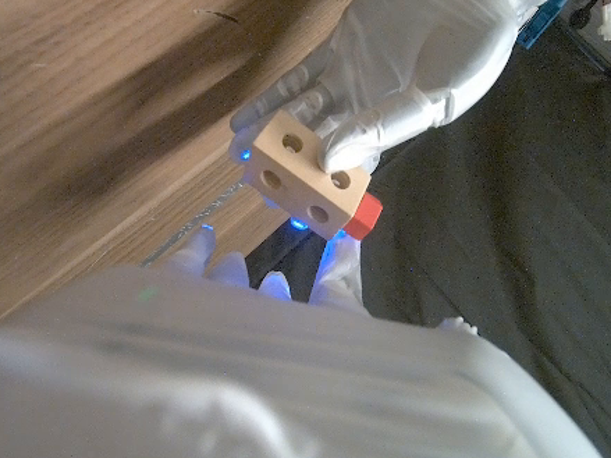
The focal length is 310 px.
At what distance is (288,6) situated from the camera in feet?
0.81

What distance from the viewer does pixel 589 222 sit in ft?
2.42

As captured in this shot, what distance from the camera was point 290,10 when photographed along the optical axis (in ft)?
0.82

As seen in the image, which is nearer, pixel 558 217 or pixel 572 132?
pixel 558 217

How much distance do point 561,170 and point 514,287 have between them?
324 millimetres

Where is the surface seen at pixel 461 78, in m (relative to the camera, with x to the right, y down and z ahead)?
(0.085, -0.076, 0.174)

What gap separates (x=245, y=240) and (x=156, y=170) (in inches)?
11.58

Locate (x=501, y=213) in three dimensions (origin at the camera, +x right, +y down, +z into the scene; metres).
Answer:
(0.449, -0.031, 0.723)

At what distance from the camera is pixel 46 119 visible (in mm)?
171

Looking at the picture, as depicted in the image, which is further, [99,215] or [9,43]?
[99,215]

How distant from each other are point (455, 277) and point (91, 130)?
2.196 feet

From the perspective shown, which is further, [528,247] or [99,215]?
[528,247]

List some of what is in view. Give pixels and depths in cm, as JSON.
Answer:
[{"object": "block", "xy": [305, 176], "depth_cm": 15.2}]

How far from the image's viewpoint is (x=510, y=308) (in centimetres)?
65.4

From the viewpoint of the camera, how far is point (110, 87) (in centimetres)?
18.6

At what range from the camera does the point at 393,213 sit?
69.4 centimetres

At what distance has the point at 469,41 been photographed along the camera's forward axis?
0.573 feet

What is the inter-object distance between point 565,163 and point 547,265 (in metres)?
0.26
